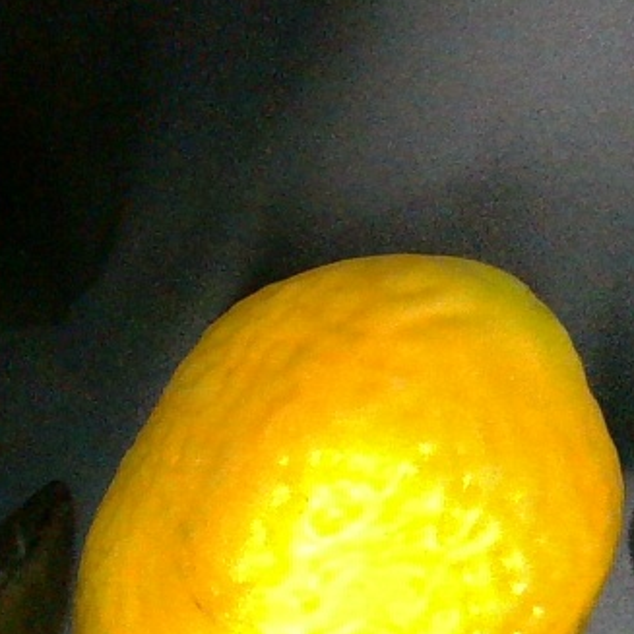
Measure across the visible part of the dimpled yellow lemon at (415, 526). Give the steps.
Actual size ≈ 5.7 cm
Edge pixels: (92, 526), (621, 526)
Size in pixels = 621 - 92 = 529 px
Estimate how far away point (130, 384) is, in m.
0.128
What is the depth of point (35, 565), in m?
0.084
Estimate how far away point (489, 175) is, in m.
0.106
